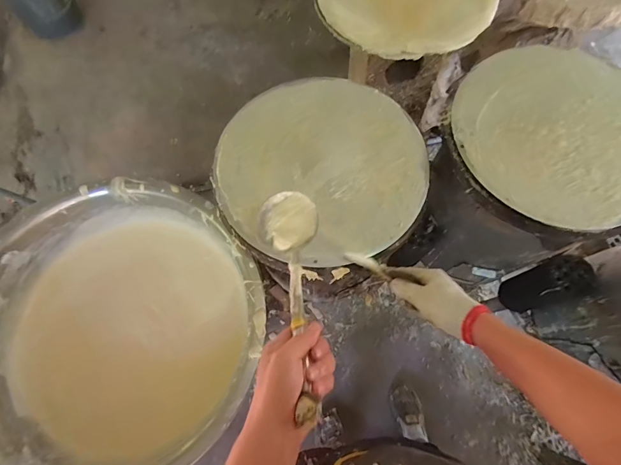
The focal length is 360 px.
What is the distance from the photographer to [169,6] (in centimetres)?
210.3

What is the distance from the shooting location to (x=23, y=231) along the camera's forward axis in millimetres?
722

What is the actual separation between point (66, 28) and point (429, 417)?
265.3 cm

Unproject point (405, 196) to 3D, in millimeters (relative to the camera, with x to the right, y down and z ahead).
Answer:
(168, -64, 635)

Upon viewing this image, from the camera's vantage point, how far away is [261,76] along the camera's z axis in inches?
69.75

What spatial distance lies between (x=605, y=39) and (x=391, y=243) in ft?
7.174

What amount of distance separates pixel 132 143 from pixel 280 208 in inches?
60.87

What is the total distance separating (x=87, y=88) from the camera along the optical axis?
6.278ft

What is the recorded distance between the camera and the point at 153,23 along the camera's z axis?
7.044ft

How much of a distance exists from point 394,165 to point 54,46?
228.8cm

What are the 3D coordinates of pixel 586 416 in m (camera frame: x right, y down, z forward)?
(0.270, 0.180, 0.350)

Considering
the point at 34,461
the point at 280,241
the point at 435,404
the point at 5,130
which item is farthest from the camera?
the point at 5,130

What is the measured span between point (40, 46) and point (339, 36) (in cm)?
210.6

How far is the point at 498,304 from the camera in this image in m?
1.170

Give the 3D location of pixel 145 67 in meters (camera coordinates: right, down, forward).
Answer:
(-0.920, -0.924, 1.996)

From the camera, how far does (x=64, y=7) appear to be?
78.32 inches

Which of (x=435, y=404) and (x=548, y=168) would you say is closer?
(x=548, y=168)

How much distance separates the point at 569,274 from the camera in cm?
83.1

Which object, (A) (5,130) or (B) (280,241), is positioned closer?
(B) (280,241)

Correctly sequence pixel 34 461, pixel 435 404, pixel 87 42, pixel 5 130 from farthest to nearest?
pixel 87 42 → pixel 5 130 → pixel 435 404 → pixel 34 461

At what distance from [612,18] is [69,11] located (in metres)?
2.490

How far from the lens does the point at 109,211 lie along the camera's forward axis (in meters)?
0.790

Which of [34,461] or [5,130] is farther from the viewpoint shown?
[5,130]
